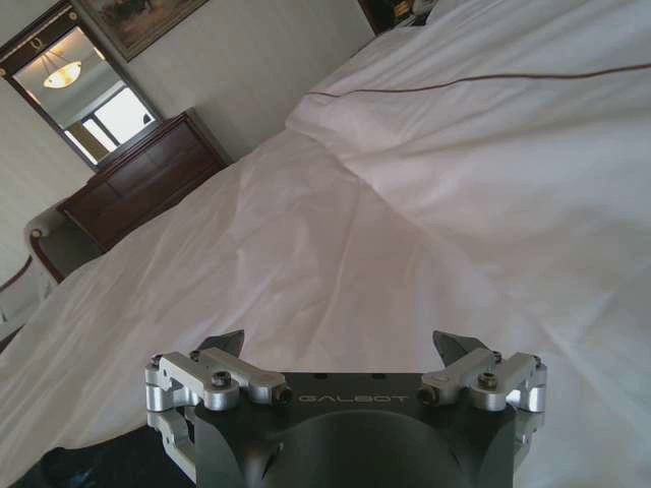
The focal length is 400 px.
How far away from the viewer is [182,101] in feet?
10.35

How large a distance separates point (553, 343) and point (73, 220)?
3266 millimetres

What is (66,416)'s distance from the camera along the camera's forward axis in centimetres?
55.9

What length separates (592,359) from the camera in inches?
7.40

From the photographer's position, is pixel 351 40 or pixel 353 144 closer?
pixel 353 144

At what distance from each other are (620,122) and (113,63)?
11.316ft

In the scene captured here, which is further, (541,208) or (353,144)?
(353,144)

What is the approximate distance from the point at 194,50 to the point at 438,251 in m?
3.25

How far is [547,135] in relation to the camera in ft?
0.90

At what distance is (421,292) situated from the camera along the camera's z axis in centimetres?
34.1

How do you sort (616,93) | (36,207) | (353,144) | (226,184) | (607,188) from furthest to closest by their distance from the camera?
(36,207), (226,184), (353,144), (616,93), (607,188)

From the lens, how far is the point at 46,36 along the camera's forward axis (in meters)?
2.77

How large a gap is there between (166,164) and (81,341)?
230.0 centimetres

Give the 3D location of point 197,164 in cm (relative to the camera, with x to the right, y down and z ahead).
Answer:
(-89.5, -60.6, 288.3)

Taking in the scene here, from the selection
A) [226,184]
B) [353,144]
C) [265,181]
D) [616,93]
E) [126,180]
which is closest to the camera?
[616,93]

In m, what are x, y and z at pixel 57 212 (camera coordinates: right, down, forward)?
(-1.870, -0.247, 2.800)

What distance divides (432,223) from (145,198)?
2883 mm

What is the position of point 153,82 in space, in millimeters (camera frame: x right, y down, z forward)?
(-1302, -1278, 3060)

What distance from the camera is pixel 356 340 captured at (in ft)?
1.10

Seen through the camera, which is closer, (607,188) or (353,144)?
(607,188)

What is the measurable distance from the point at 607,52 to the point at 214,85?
326.0 centimetres

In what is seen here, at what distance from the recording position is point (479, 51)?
1.564 feet

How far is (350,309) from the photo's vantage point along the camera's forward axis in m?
0.37
